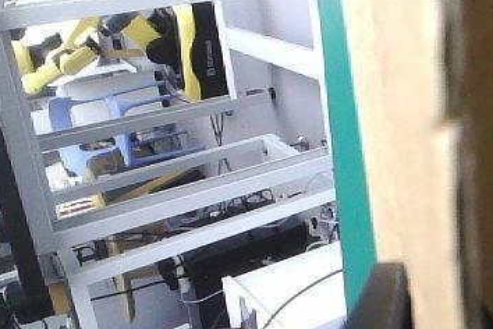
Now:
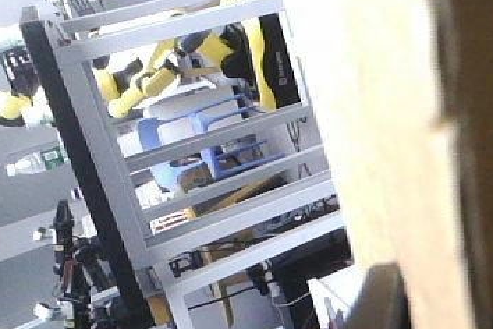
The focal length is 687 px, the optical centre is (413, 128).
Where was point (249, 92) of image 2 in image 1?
[174, 80]
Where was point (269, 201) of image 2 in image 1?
[185, 194]
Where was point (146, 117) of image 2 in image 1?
[59, 96]
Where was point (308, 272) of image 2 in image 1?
[221, 270]
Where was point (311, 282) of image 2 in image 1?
[225, 280]
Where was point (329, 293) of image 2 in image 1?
[243, 292]
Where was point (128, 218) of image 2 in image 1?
[36, 199]
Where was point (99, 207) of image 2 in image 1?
[7, 185]
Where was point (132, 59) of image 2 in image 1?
[51, 33]
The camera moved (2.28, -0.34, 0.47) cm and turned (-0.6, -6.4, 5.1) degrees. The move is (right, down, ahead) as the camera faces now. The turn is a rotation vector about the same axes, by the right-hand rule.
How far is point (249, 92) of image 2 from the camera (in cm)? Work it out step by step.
Same point in image 1: (174, 80)
Lens distortion: small
Without the rotation = (174, 80) rotated by (0.6, 6.4, -5.1) degrees = (253, 92)
Disparity in x = 253 − 249 = 4 px, too small to triangulate
Estimated depth ≈ 357.0 cm
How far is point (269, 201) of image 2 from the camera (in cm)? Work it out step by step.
Same point in image 1: (185, 194)
Lens distortion: small
Without the rotation = (185, 194) rotated by (0.6, 6.4, -5.1) degrees = (274, 201)
Disparity in x = 274 − 269 = 5 px, too small to triangulate
Estimated depth ≈ 182.3 cm
